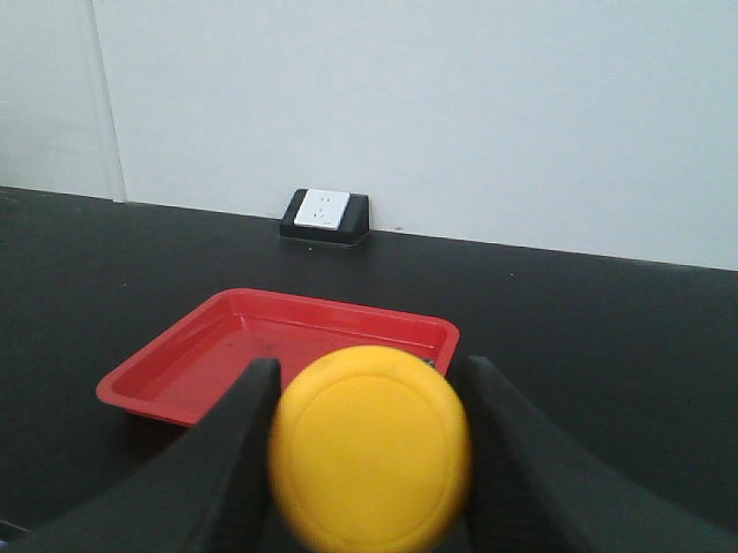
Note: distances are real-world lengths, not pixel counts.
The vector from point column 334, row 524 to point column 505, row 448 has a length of 3 centimetres.
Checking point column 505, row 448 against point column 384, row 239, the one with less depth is point column 505, row 448.
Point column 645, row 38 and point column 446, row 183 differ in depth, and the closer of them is point column 645, row 38.
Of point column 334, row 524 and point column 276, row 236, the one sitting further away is point column 276, row 236.
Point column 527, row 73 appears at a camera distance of 91 centimetres.
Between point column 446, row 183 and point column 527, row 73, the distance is 22 centimetres.
